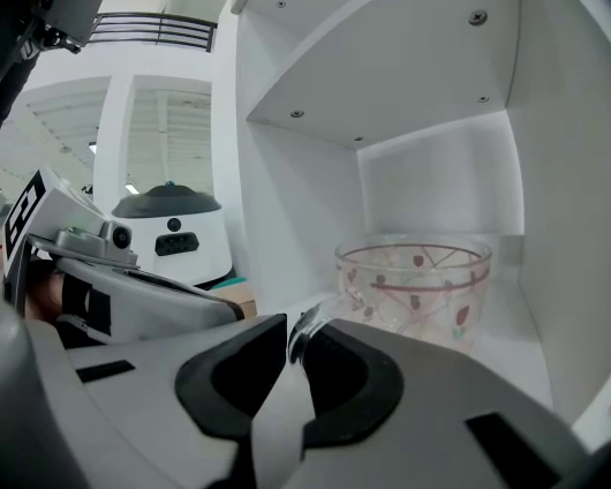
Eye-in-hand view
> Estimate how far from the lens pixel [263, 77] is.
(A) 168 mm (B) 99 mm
(A)
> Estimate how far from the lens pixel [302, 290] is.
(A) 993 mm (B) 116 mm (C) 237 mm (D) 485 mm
(C)
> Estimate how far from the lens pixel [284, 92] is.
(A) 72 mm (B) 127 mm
(B)
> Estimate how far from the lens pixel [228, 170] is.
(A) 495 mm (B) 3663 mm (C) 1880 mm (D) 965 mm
(D)
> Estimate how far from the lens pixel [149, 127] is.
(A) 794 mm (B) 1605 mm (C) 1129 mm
(B)
